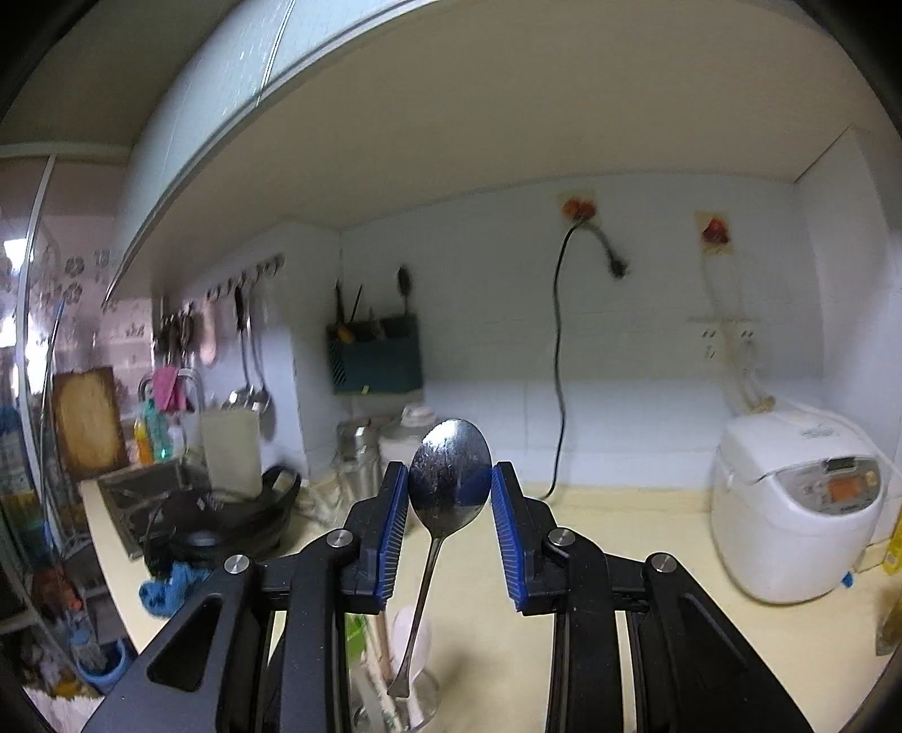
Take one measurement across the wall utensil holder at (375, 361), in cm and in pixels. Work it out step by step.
Physical span ≈ 16.2 cm
Edge pixels: (370, 321), (379, 393)
Span in the image = √((379 - 370)² + (393 - 321)²) = 73 px
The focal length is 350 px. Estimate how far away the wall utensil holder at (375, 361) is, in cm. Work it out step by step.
Distance = focal length · physical span / span in the image = 350 · 16.2 / 73 = 77.7 cm
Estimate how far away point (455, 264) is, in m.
0.710
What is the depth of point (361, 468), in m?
0.670
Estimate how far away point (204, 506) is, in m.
0.496
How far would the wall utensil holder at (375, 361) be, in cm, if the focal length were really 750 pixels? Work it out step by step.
Distance = focal length · physical span / span in the image = 750 · 16.2 / 73 = 166.4 cm
